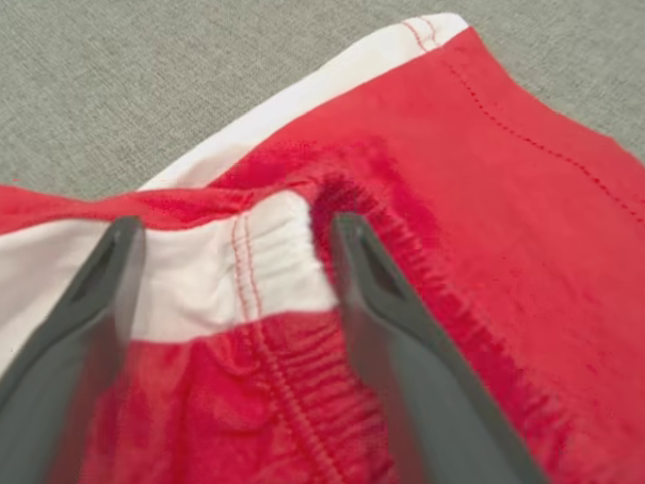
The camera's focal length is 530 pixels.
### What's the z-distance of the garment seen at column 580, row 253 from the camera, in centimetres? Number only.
14.3

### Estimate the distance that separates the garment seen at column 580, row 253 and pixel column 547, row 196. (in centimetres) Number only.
1.7

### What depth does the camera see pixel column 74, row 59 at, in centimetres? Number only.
17.2

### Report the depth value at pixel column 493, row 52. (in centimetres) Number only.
18.7

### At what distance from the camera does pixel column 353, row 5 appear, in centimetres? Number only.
19.6

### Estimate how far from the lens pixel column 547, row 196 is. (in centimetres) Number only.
15.1

